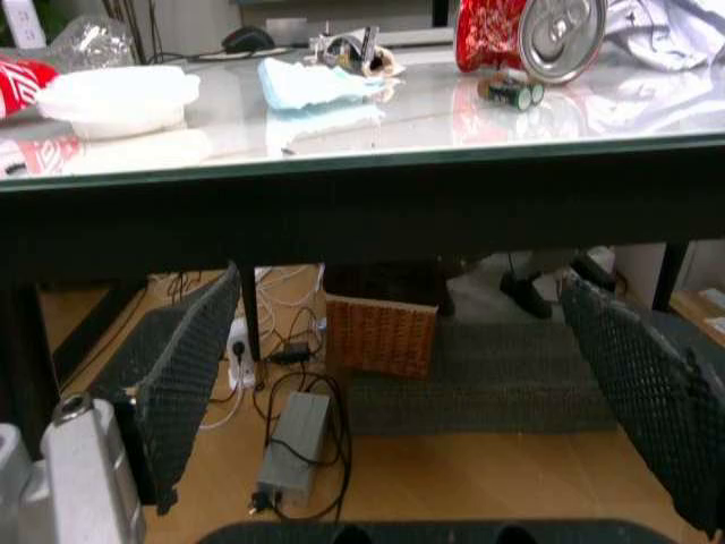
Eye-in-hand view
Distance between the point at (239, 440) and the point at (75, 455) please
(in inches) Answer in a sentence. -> A straight line from the point at (239, 440) to the point at (75, 455) would be 43.5 in long.
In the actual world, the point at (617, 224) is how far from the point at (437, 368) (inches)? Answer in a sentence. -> In the real scene, the point at (617, 224) and the point at (437, 368) are separated by 36.8 in, point to point.
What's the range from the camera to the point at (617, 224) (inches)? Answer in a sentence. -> The estimated depth of the point at (617, 224) from the camera is 6.9 in.
